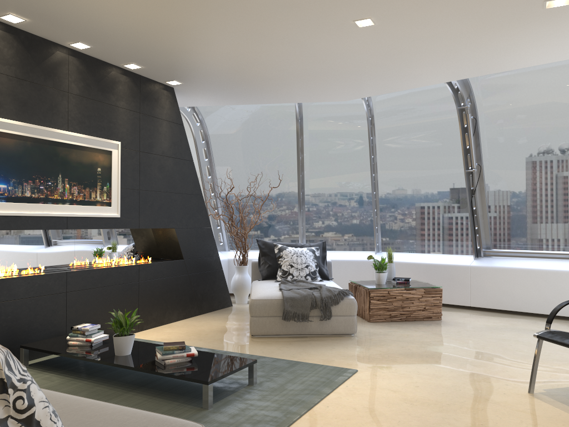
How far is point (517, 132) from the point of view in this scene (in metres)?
6.59

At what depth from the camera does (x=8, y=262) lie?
455 cm

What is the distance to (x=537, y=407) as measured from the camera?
3253 millimetres

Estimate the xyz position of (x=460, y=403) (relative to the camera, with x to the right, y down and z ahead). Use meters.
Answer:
(1.19, 1.28, 3.32)

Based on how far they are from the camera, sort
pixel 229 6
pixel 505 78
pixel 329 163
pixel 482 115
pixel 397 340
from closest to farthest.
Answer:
pixel 229 6 → pixel 397 340 → pixel 505 78 → pixel 482 115 → pixel 329 163

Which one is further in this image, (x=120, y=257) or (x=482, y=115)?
(x=482, y=115)

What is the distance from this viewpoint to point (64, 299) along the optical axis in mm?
4646

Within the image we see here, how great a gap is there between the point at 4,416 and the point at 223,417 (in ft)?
6.01

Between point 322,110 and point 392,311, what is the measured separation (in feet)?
11.1

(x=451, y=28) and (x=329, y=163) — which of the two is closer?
(x=451, y=28)

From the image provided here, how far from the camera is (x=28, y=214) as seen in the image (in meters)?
4.29

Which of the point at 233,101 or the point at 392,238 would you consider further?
the point at 392,238

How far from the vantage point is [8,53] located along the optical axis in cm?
417

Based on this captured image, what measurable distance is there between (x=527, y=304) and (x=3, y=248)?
6134mm

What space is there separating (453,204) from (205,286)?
12.6 feet

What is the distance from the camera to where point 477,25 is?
4201 mm

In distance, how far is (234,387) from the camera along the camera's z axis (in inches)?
143

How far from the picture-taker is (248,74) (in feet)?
18.3

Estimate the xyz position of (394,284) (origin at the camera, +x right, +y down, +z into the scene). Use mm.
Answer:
(1442, 926, 6440)

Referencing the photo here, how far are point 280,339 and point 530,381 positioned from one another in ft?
7.97

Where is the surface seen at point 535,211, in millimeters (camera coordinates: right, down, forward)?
(3419, -27, 6715)

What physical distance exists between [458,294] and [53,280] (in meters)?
5.27

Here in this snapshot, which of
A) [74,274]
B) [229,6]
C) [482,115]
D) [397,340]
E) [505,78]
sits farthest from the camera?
[482,115]
